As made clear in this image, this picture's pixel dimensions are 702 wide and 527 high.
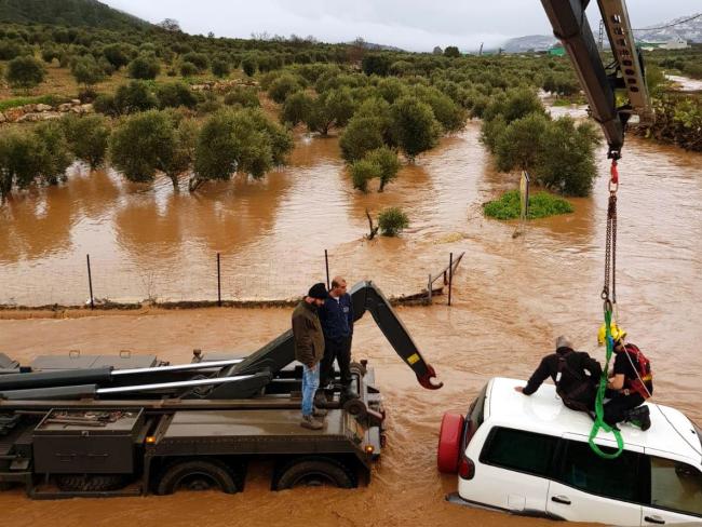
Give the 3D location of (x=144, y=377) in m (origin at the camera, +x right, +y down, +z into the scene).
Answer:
(-2.67, 1.47, 8.27)

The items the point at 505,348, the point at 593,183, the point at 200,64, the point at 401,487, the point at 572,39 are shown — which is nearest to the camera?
the point at 572,39

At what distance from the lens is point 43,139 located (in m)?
28.2

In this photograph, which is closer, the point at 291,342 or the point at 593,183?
the point at 291,342

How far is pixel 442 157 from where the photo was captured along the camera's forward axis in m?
38.0

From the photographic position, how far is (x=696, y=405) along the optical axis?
10.2 m

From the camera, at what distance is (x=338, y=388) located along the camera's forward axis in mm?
8008

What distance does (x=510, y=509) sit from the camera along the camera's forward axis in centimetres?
660

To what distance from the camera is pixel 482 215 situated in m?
24.5

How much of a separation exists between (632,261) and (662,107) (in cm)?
2766

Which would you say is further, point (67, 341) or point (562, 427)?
point (67, 341)

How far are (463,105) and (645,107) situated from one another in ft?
158

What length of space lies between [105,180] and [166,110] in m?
4.73

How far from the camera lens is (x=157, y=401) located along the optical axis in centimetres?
771

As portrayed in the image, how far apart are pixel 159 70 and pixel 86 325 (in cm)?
4788

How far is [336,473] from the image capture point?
7.28m

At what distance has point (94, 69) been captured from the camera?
5034cm

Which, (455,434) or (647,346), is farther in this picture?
(647,346)

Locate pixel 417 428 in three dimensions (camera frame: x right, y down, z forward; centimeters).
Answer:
(96, 238, 925)

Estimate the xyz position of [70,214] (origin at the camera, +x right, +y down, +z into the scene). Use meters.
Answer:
(-11.08, -1.94, 25.33)

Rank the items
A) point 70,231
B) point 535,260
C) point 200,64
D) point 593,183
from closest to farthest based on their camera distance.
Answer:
point 535,260, point 70,231, point 593,183, point 200,64

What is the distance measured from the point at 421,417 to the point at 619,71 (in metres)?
5.46

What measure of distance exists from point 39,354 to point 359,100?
34698 mm
